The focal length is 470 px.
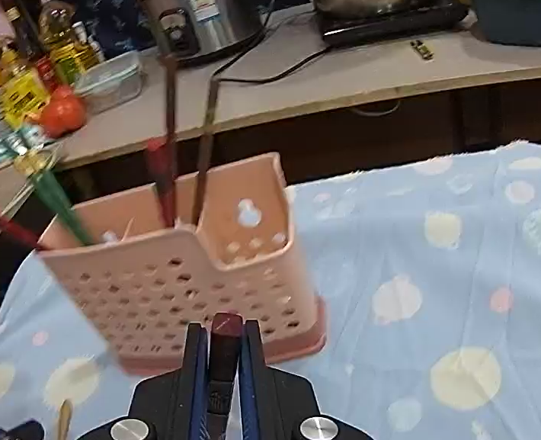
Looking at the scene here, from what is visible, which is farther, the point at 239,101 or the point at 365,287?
the point at 239,101

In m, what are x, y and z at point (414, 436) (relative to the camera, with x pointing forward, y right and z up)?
(0.279, 0.097, -0.141)

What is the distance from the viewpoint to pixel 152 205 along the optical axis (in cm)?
35.6

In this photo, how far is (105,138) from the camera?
806 millimetres

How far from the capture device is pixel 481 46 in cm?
70.1

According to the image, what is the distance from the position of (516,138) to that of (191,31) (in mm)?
675

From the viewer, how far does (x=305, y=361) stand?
0.36 metres

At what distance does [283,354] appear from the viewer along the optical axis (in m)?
0.36

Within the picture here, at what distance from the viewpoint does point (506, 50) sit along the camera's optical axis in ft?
2.17

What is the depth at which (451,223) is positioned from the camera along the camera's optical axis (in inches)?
16.02

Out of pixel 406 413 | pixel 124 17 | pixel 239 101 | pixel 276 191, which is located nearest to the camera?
pixel 406 413

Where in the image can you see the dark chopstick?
(219, 396)

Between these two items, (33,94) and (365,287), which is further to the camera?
(33,94)

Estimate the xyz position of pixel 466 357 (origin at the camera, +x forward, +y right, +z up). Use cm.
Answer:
(31.3, 14.4, -9.8)

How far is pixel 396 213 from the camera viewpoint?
1.428 feet

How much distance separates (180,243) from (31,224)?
0.63m

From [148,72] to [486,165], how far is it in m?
0.86

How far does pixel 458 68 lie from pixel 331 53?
0.850 feet
